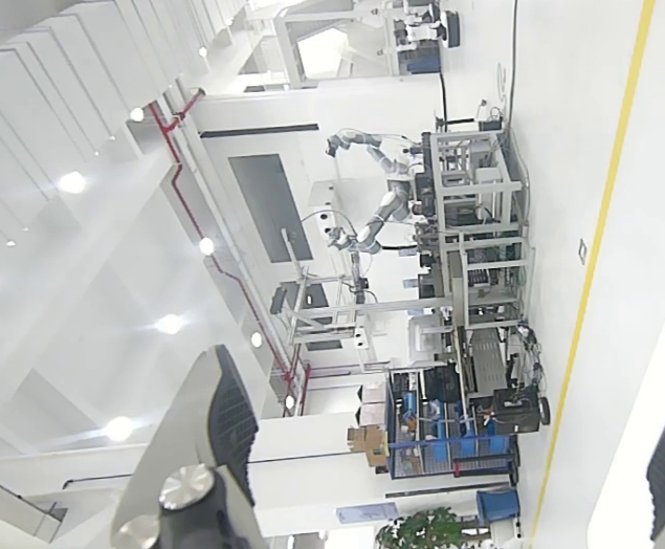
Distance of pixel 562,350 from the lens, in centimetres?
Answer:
Pixel 562,350 sits about 309.9 cm away.
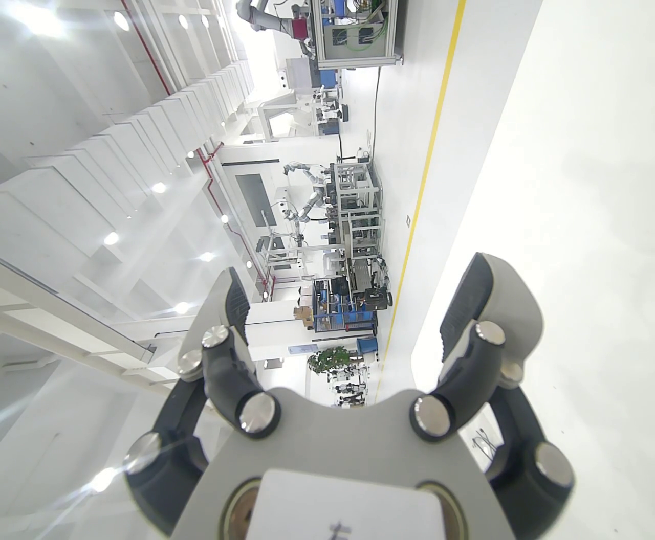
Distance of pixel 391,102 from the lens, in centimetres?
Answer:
Pixel 391,102 sits about 307.4 cm away.
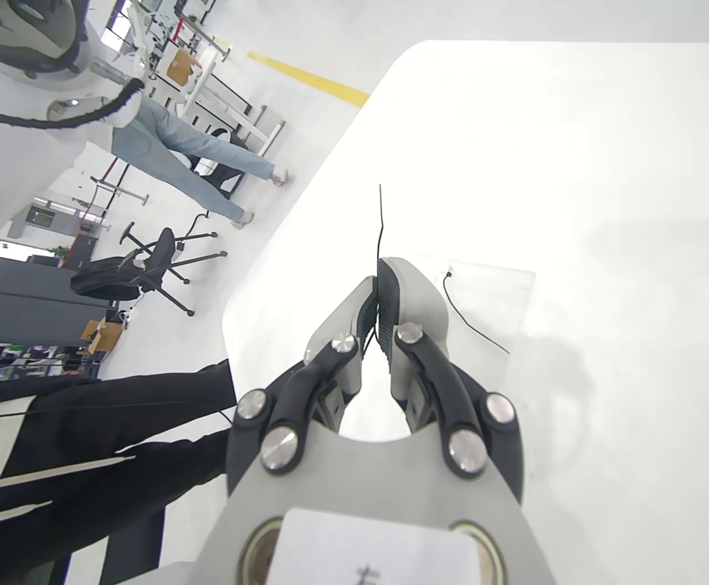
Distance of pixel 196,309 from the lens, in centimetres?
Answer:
Pixel 196,309 sits about 226.5 cm away.
